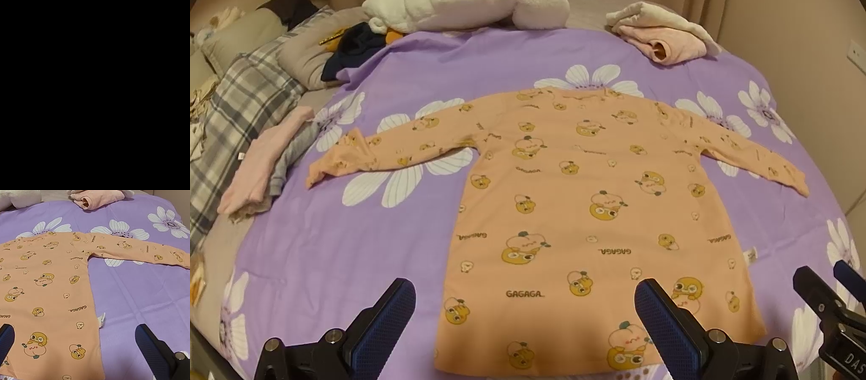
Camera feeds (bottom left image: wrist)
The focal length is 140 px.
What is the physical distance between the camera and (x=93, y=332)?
234mm

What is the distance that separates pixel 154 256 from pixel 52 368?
0.38 metres

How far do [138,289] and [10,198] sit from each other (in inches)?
25.19

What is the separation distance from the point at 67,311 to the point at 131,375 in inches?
6.49

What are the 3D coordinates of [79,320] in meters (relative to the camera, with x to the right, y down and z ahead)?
(-0.026, 0.062, 0.248)

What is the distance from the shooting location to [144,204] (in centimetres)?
60.9

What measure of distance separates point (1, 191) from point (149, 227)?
26.23 inches

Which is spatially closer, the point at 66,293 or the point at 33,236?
the point at 66,293

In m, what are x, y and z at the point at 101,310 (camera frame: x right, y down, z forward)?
(0.014, 0.049, 0.274)

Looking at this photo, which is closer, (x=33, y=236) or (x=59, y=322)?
(x=59, y=322)

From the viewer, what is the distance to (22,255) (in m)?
0.39

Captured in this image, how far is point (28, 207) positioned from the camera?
0.56m

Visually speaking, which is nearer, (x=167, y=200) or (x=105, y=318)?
(x=105, y=318)

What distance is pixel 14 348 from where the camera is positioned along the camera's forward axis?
0.21 meters

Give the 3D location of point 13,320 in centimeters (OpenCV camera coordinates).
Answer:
(-15.5, 7.0, 23.7)

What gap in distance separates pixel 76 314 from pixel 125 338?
3.91 inches

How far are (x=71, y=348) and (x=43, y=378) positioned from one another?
7.0cm

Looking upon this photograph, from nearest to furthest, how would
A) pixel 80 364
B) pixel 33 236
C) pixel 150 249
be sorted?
pixel 80 364 < pixel 150 249 < pixel 33 236

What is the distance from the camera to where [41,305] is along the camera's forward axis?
27.5 cm

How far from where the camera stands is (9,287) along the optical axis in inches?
11.98

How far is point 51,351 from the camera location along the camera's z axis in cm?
20.9

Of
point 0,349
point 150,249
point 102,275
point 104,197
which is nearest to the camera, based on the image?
point 0,349

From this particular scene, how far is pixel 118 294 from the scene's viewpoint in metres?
0.30
